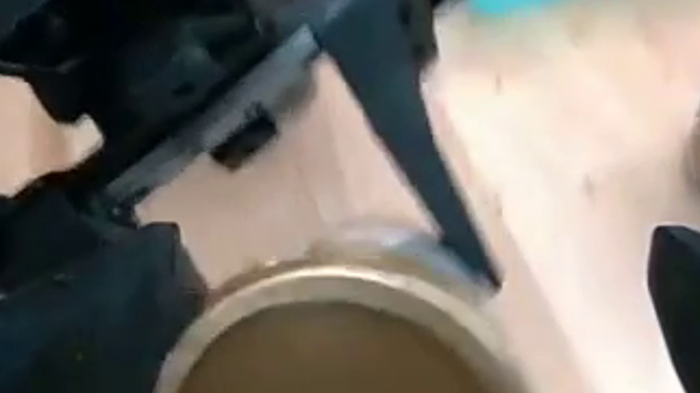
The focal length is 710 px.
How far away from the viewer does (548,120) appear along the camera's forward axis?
1.349 feet

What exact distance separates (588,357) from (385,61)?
0.758 ft

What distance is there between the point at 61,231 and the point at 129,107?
0.035 metres

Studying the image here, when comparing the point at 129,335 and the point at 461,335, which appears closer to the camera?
the point at 129,335

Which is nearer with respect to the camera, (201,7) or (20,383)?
(20,383)

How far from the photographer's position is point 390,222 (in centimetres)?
39.4

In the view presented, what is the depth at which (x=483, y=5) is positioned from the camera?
1.504 feet

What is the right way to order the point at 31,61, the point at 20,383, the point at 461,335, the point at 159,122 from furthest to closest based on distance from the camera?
1. the point at 159,122
2. the point at 31,61
3. the point at 461,335
4. the point at 20,383

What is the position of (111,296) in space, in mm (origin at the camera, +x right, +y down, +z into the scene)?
(-27, 11, 82)

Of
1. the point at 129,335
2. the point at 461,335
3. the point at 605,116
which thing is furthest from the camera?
the point at 605,116

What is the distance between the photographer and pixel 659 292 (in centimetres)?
10.5

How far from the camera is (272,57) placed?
0.175 m

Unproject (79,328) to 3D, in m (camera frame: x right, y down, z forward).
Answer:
(-0.028, 0.014, 0.075)

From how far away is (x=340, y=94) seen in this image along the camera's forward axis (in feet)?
1.471

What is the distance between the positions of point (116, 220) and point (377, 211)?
224 mm

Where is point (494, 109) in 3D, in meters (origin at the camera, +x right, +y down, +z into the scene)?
(0.087, -0.053, 0.422)

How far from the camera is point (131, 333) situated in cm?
8.8

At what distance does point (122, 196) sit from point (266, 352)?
9.2cm

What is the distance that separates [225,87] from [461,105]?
273 millimetres

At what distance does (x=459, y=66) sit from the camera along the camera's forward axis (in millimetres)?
444

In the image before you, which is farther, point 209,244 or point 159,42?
point 209,244

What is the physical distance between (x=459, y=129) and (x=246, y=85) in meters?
0.257

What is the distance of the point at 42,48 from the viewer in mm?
148
